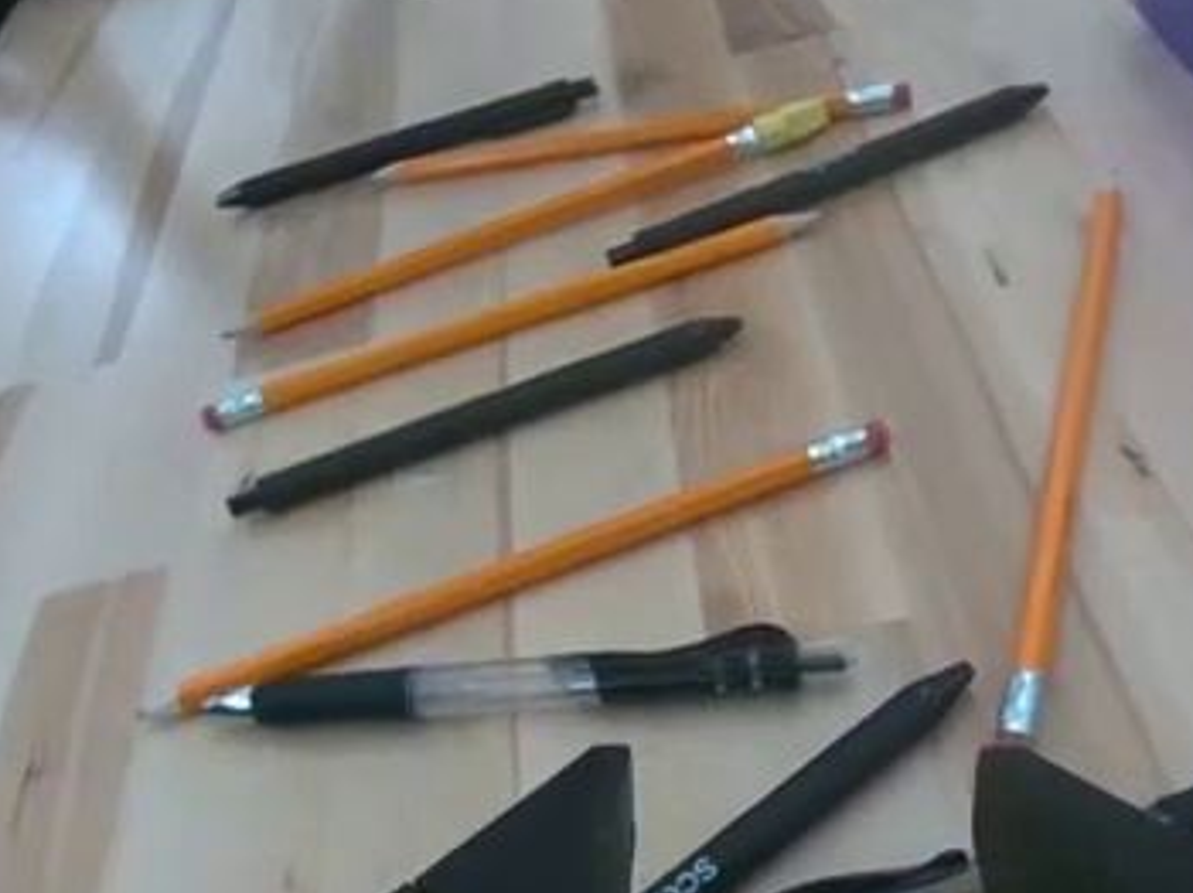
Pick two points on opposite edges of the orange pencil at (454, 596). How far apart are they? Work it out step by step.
Actual span ≈ 18.6 cm
Opposite edges: (144, 714), (887, 432)
Span in pixels = √((887 - 144)² + (714 - 432)²) = 795 px
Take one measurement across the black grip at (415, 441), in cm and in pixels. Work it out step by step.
Actual span ≈ 14.4 cm
Opposite edges: (229, 509), (741, 323)
Span in pixels = √((741 - 229)² + (509 - 323)²) = 545 px
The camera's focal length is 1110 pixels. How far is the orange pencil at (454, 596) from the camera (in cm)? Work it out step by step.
Distance = focal length × actual span / span in pixels = 1110 × 18.6 / 795 = 26.0 cm
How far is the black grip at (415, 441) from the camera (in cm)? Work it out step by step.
Distance = focal length × actual span / span in pixels = 1110 × 14.4 / 545 = 29.3 cm
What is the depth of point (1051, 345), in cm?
27.3
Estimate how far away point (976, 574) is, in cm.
23.6
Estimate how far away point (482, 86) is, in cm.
42.2
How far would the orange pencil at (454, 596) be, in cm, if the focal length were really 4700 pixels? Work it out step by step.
Distance = focal length × actual span / span in pixels = 4700 × 18.6 / 795 = 110.0 cm
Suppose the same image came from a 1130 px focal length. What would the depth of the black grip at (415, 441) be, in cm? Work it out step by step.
Distance = focal length × actual span / span in pixels = 1130 × 14.4 / 545 = 29.9 cm
